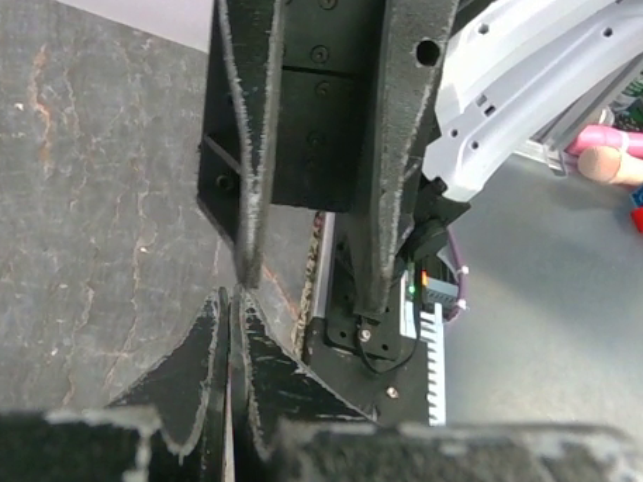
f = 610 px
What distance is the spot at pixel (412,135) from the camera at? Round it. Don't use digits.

Eighteen centimetres.

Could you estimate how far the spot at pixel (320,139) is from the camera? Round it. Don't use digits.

Twenty-one centimetres.

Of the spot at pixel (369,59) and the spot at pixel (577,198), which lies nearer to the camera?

The spot at pixel (369,59).

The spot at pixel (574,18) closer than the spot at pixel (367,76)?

No.

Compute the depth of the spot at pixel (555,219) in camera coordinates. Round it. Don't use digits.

Seventy-seven centimetres.

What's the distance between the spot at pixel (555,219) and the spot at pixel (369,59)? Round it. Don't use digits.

Sixty-two centimetres.

